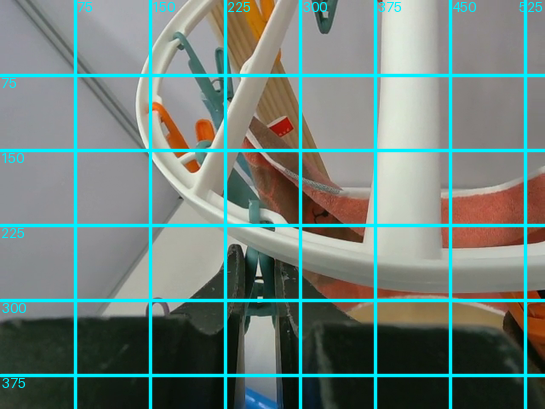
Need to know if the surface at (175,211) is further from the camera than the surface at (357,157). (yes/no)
Yes.
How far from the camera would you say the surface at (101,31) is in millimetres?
719
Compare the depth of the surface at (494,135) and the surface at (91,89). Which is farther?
surface at (91,89)
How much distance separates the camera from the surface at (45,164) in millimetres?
793
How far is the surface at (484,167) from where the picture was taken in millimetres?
580
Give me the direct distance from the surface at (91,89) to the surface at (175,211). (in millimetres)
396
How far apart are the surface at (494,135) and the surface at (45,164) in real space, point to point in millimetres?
938
